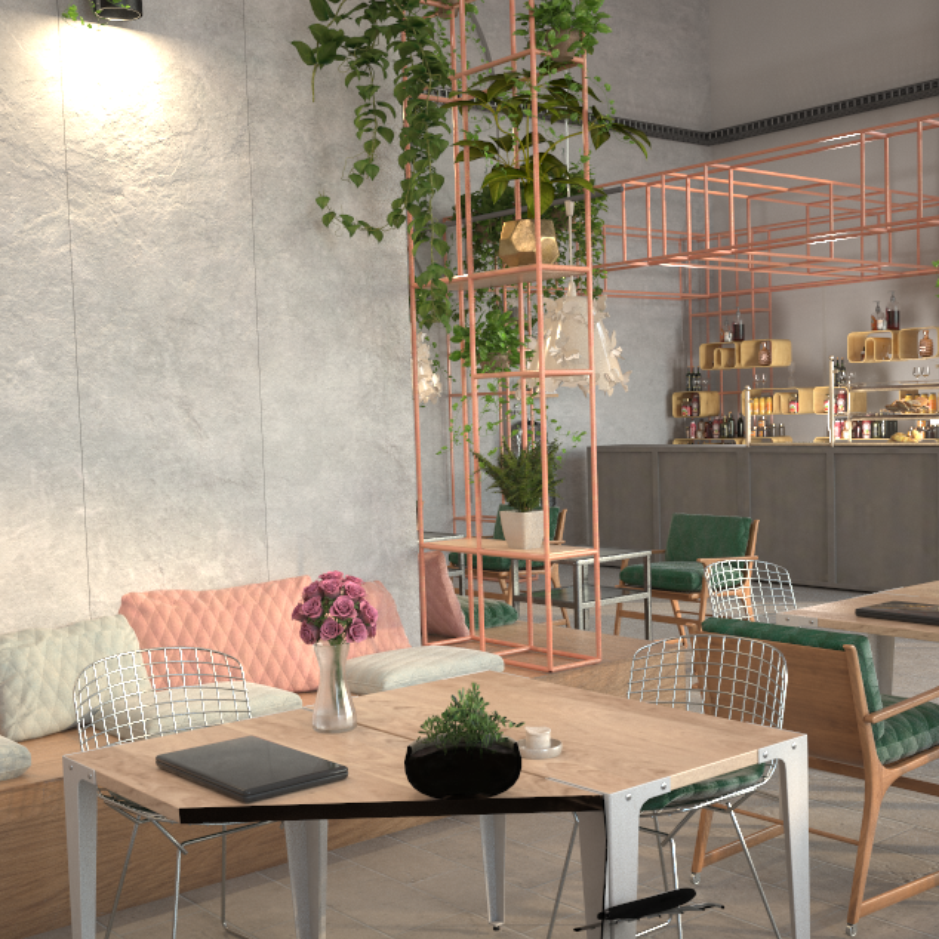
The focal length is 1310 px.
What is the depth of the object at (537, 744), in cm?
311.2
